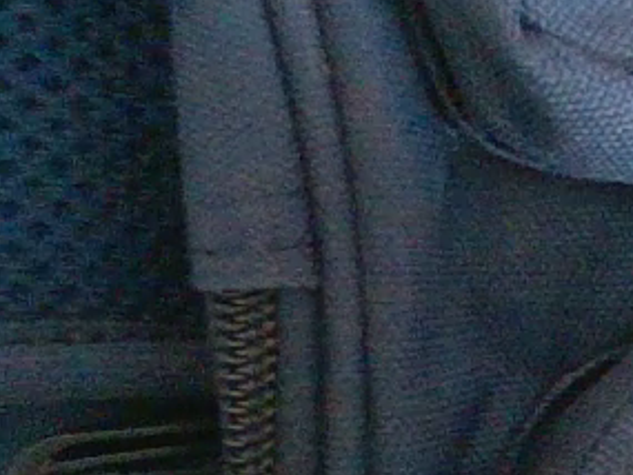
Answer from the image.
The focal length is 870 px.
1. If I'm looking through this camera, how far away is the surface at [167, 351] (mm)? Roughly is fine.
100 millimeters
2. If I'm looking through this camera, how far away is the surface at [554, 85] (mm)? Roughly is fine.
88 millimeters
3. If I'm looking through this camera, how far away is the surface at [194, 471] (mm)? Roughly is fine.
95 millimeters
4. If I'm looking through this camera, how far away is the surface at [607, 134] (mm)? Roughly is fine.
90 millimeters
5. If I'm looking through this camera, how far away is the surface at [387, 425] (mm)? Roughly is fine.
95 millimeters
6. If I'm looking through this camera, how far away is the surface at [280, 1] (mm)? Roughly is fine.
85 millimeters
